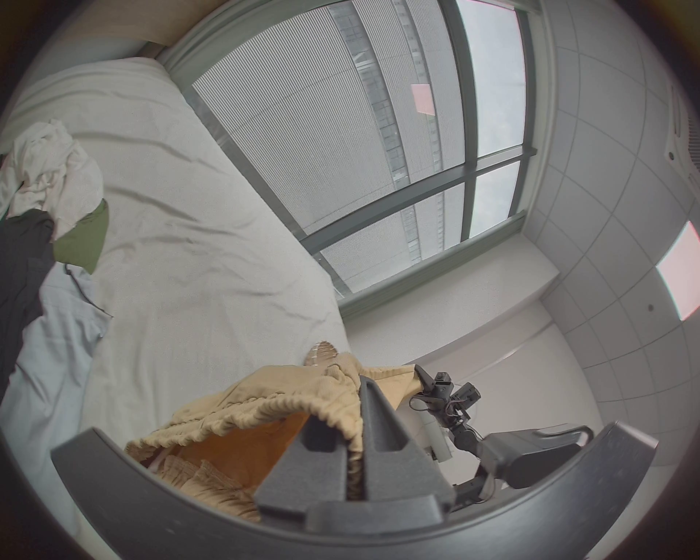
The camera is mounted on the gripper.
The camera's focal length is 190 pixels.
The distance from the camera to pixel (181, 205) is 40.7 cm.
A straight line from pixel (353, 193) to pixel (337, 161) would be 29.4 cm long.
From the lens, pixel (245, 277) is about 59.2 cm away.
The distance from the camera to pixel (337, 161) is 116.3 cm.
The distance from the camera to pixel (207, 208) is 52.2 cm.
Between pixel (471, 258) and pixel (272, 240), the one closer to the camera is pixel (272, 240).
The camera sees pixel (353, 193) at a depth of 139.4 cm.
